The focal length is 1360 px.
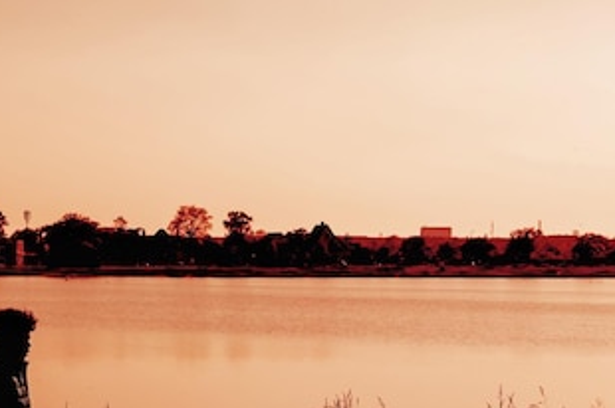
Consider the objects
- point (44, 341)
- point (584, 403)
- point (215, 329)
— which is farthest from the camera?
point (215, 329)

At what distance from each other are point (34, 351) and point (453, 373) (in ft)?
60.2

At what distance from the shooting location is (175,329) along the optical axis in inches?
2989

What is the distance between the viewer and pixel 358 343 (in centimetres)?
6522

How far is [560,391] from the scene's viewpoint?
43639mm

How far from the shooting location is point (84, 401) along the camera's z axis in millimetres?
38062

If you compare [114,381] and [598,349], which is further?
[598,349]

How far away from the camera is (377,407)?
3845cm

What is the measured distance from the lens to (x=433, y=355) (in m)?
58.3

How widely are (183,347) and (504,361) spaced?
1472 centimetres

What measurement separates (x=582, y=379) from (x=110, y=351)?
67.6 ft

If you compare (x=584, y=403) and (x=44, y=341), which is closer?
(x=584, y=403)

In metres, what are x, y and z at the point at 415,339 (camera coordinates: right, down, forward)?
(5.51, 6.94, 69.27)

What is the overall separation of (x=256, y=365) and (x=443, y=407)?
14.9m

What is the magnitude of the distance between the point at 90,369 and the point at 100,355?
22.4 ft

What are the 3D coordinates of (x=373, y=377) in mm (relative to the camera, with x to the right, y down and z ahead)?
(2331, 6086, 47496)

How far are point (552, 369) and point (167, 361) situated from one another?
49.1 feet

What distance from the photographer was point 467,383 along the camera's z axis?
45886 millimetres

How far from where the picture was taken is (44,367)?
4898 centimetres

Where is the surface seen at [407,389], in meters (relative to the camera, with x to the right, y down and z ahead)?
(3.22, 5.96, 43.53)

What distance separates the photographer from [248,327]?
78.1 metres

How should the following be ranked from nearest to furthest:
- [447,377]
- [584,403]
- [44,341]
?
[584,403], [447,377], [44,341]
